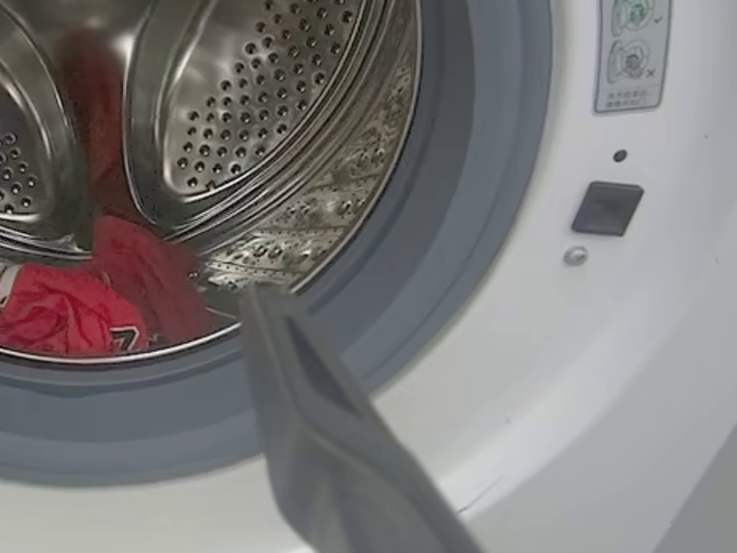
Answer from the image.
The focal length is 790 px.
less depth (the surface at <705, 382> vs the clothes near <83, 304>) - The surface at <705, 382>
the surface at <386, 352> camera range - 0.375 metres
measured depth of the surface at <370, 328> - 0.371 metres
